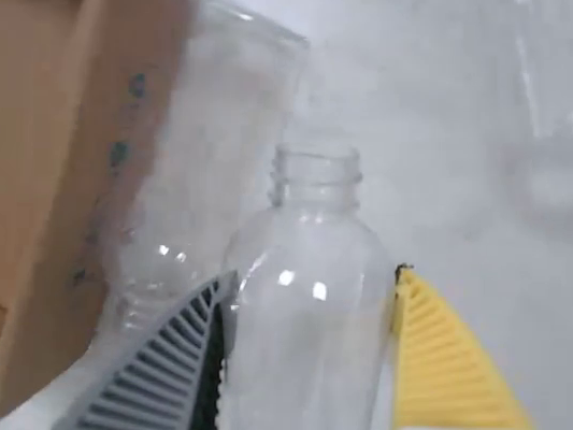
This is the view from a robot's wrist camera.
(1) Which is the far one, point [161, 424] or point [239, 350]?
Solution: point [239, 350]
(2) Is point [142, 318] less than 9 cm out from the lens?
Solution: no
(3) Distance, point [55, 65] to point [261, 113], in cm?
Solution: about 9.0 cm
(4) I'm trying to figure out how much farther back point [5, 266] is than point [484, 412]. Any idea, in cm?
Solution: about 11.9 cm
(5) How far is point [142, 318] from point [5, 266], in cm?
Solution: about 7.1 cm
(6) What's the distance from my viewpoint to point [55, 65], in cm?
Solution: about 19.5 cm
